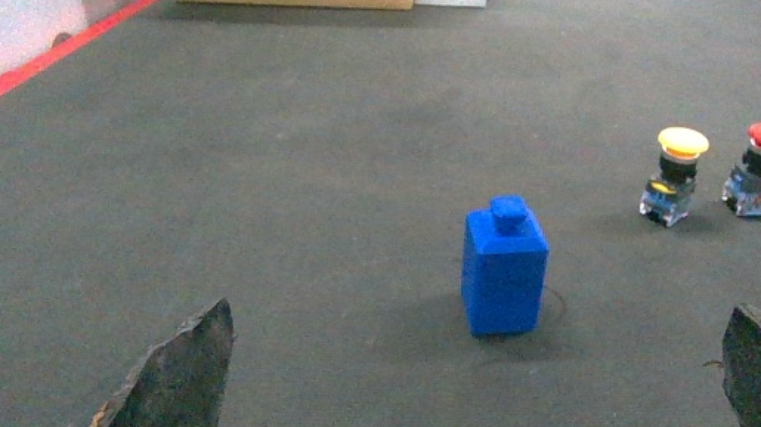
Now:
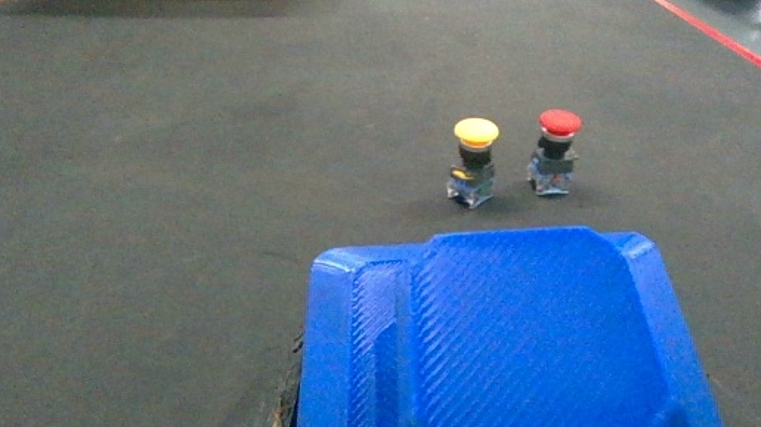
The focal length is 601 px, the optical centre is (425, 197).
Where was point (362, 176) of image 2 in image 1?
[539, 186]
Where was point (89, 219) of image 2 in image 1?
[267, 214]
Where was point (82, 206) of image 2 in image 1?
[257, 200]
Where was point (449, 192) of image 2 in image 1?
[642, 207]
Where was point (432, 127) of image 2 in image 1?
[599, 140]
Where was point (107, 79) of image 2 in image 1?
[258, 80]
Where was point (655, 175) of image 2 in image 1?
out of view
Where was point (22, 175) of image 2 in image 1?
[194, 167]
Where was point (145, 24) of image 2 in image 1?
[285, 30]
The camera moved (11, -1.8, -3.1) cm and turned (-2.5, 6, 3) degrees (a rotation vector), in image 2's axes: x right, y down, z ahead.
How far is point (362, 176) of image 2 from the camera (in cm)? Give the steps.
Same point in image 1: (539, 186)
Lens distortion: small
Corrected for the turn = (539, 186) rotated by (2.5, -6, -3) degrees = (474, 156)
Disparity in x = 474 - 362 = 112 px
Pixels from centre = 474 - 425 = 49 px
Depth = (focal length * move right - pixels from centre * move ahead) / disparity = (601 * 11 - 49 * (-3.1)) / 112 = (6611 - (-151.9)) / 112 = 6762.9 / 112 = 60.4 cm
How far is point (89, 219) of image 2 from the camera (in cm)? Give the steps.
Same point in image 1: (267, 214)
Lens distortion: small
Corrected for the turn = (267, 214) rotated by (2.5, -6, -3) degrees = (198, 198)
Disparity in x = 198 - 89 = 109 px
Pixels from centre = 198 - 425 = -227 px
Depth = (focal length * move right - pixels from centre * move ahead) / disparity = (601 * 11 - (-227) * (-3.1)) / 109 = (6611 - 703.7) / 109 = 5907.3 / 109 = 54.2 cm
